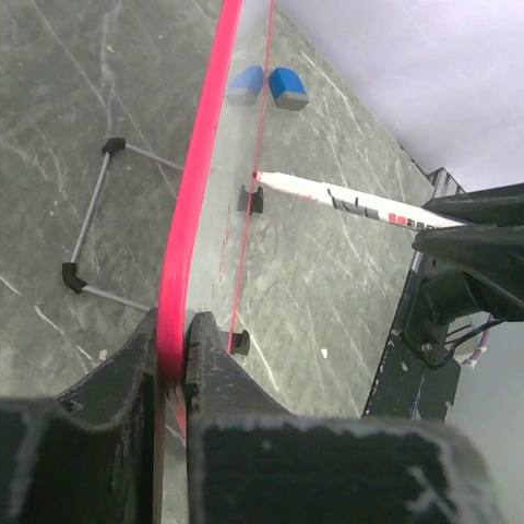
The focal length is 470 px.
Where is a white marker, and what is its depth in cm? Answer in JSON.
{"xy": [364, 204], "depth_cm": 21.0}
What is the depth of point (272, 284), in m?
0.490
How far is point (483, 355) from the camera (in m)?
0.663
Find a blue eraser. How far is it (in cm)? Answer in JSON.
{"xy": [287, 87], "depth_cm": 59.8}
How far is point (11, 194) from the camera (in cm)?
36.9
